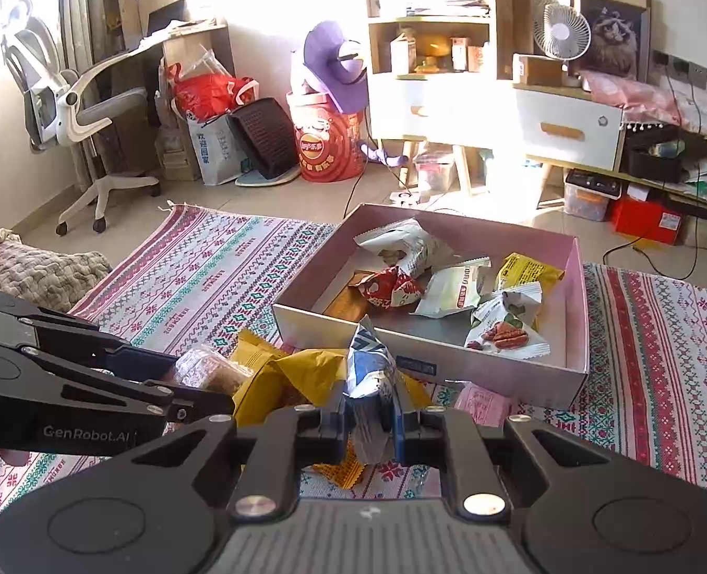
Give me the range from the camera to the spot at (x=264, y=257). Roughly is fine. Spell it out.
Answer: forty-six centimetres
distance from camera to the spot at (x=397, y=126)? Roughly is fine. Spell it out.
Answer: one hundred sixteen centimetres
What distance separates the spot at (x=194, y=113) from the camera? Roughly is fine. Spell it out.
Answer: one hundred thirty-eight centimetres
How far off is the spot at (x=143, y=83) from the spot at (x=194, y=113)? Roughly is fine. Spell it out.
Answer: thirty-eight centimetres
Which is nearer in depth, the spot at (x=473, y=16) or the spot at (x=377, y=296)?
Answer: the spot at (x=377, y=296)
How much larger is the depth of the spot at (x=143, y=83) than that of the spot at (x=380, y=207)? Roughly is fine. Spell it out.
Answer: ninety-five centimetres
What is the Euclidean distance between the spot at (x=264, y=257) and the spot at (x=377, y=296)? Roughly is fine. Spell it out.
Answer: eighteen centimetres
